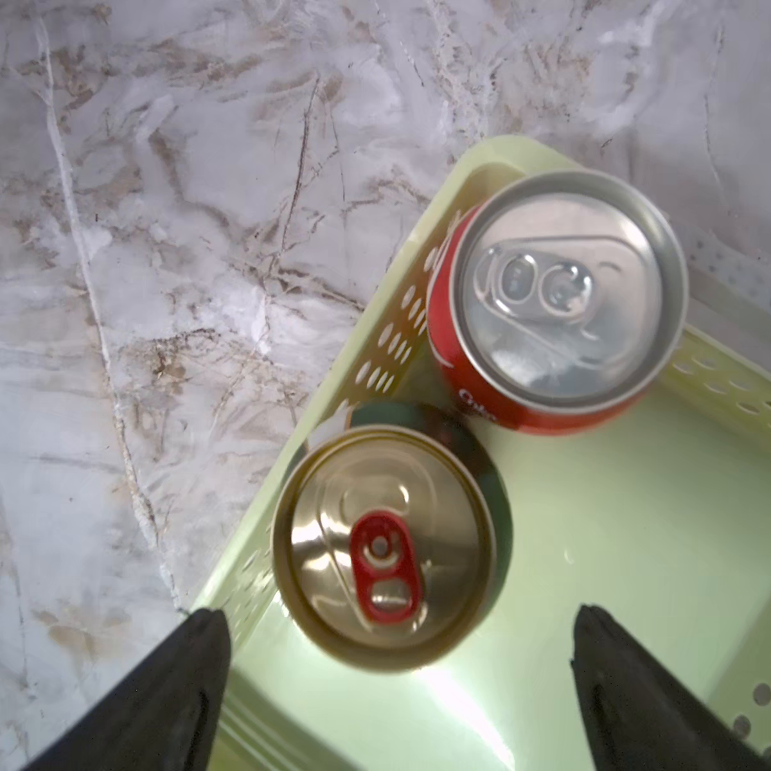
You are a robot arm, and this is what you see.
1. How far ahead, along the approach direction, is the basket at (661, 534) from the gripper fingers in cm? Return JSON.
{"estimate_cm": 9}
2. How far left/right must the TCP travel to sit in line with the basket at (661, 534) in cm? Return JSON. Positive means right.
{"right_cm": 12}
